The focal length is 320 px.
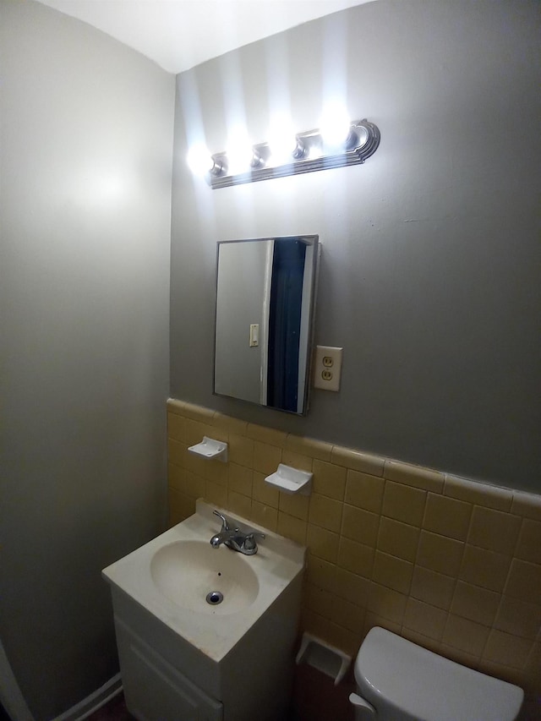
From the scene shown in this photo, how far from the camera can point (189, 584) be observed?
3.64 ft

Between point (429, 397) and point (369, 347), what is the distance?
0.66 feet

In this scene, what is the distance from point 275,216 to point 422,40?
1.73 feet

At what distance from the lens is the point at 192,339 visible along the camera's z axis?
1.27 m

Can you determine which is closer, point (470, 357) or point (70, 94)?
point (470, 357)

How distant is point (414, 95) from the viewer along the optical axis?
777mm

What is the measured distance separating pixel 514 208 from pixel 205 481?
4.26ft

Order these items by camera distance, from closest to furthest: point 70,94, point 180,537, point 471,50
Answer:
point 471,50 < point 70,94 < point 180,537

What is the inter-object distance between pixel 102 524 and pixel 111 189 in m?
1.22

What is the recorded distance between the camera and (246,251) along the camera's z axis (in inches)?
41.7

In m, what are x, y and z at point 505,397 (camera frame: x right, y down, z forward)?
(0.56, 0.09, 0.75)

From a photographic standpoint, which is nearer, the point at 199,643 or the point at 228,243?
the point at 199,643

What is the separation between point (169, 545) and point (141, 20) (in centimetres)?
169

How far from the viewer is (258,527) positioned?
1155 millimetres

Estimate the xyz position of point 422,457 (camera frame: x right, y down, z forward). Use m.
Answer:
(0.41, 0.26, 0.86)

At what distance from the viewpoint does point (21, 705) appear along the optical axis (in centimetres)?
108

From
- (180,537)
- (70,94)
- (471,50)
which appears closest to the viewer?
(471,50)

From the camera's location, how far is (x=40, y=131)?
0.89 m

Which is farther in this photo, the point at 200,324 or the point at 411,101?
the point at 200,324

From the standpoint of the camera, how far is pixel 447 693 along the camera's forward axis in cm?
78

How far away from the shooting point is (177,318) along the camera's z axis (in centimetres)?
130

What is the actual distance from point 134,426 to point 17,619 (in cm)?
69

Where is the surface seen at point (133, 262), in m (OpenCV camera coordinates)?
(-0.50, -0.36, 1.16)
